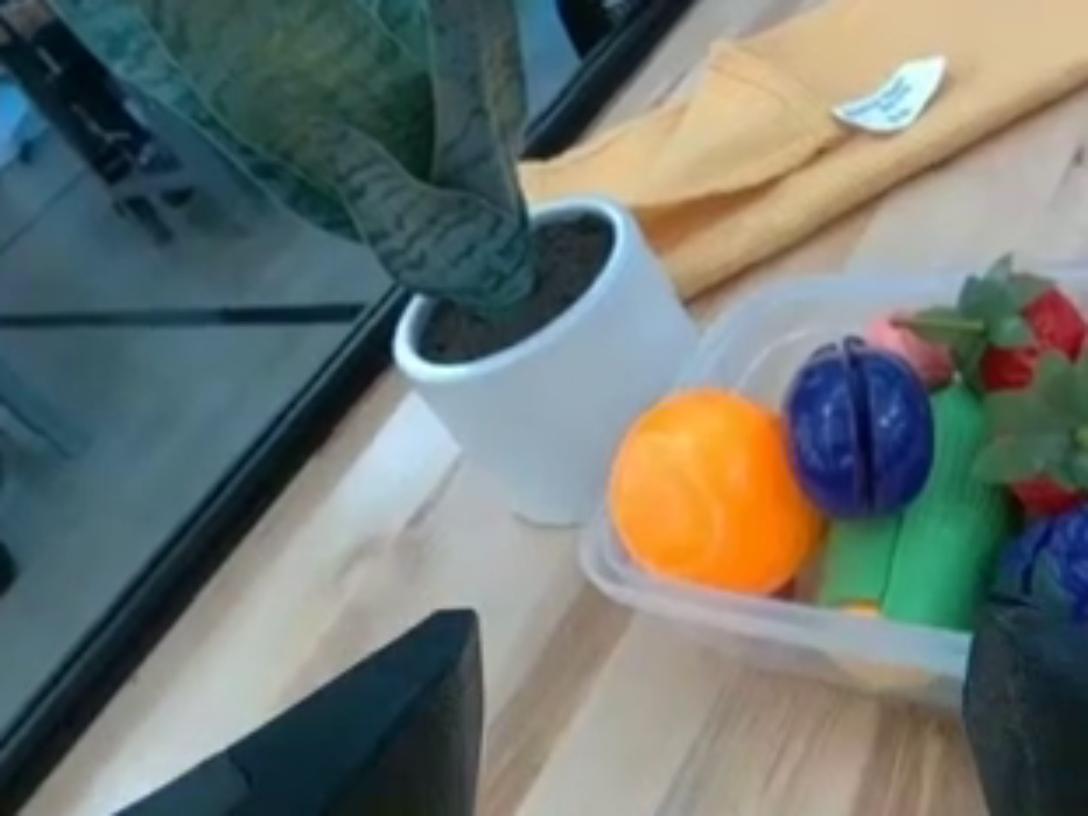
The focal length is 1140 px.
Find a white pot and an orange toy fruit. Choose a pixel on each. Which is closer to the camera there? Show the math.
White pot: pixel (540, 408), depth ≈ 36.6 cm
Orange toy fruit: pixel (718, 527), depth ≈ 27.6 cm
Depths: 27.6 < 36.6
Closer to the camera: orange toy fruit
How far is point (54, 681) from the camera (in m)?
0.469
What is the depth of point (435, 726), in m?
0.088
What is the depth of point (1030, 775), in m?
0.091
